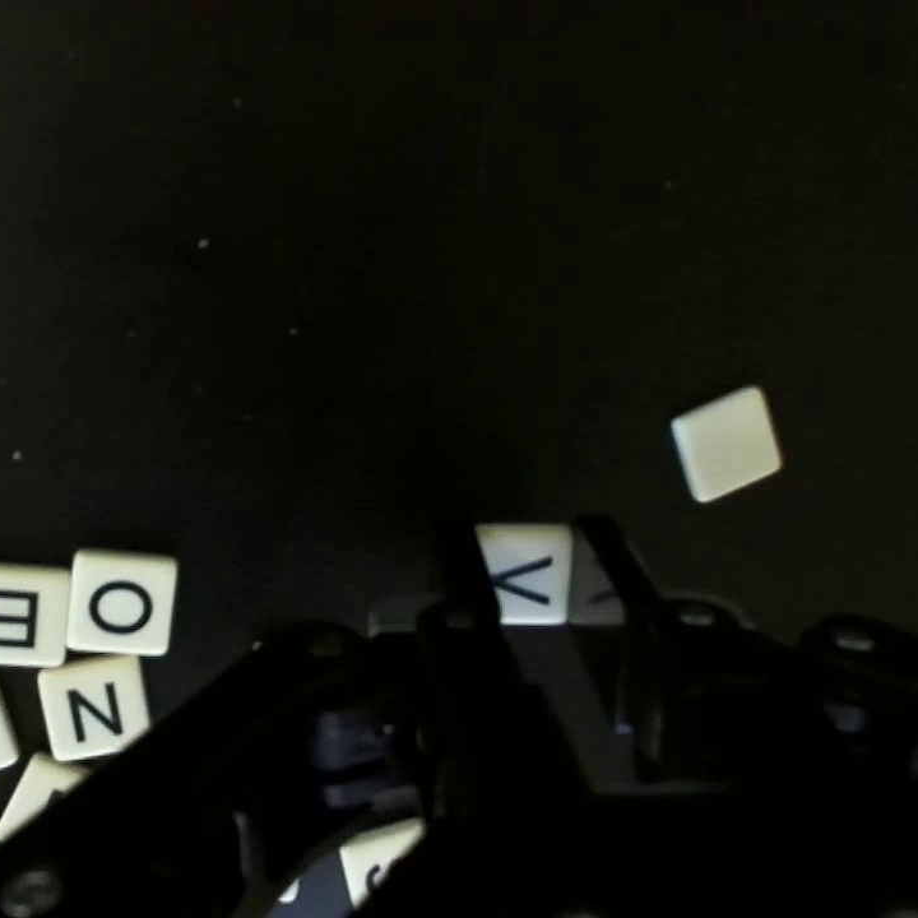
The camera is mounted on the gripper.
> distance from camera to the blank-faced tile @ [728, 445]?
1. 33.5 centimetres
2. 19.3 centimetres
2
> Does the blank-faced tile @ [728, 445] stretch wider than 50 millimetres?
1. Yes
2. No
2
